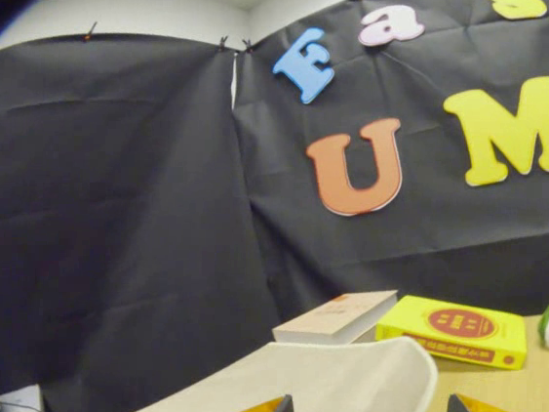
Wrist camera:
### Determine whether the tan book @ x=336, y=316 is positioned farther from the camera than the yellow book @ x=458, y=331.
yep

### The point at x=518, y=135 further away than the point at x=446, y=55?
nope

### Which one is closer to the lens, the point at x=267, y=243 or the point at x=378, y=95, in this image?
the point at x=378, y=95

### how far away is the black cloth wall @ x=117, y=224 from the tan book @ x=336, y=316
72.5 centimetres

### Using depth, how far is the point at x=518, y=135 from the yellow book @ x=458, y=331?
61.2 centimetres

